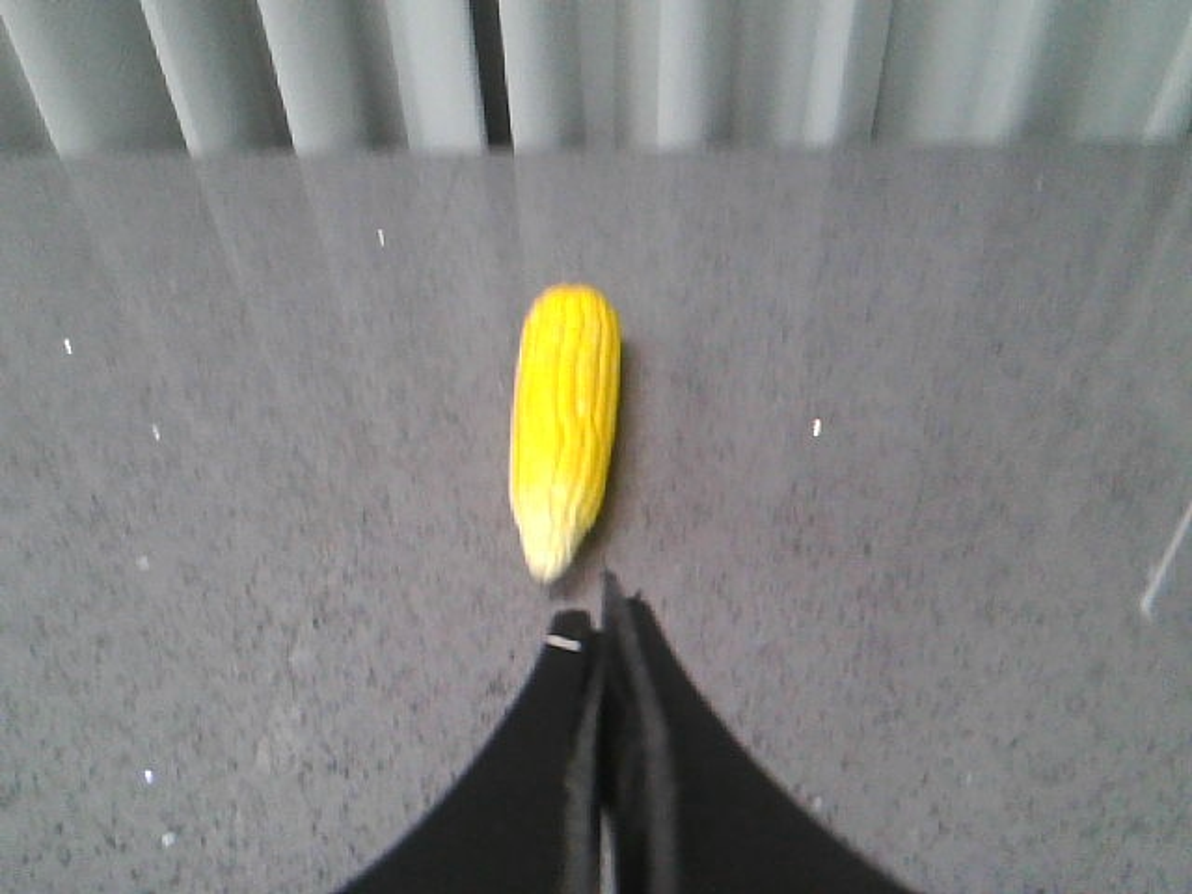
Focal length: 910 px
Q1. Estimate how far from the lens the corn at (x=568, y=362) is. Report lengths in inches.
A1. 17.0 inches.

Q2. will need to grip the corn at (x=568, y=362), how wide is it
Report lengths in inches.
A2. 1.8 inches.

